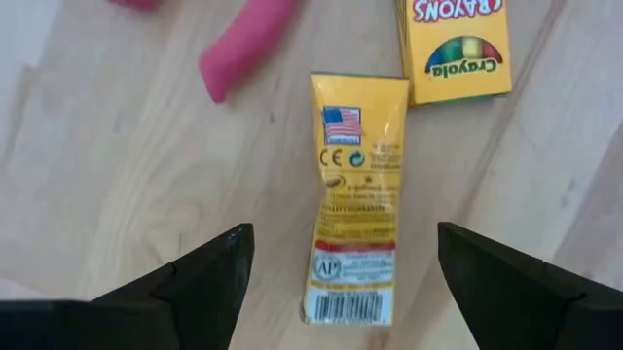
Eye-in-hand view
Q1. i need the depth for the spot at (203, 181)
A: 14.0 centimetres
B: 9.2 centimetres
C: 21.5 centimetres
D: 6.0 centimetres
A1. A

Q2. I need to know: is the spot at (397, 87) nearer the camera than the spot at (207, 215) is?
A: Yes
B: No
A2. A

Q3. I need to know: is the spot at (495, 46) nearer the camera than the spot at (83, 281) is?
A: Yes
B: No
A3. A

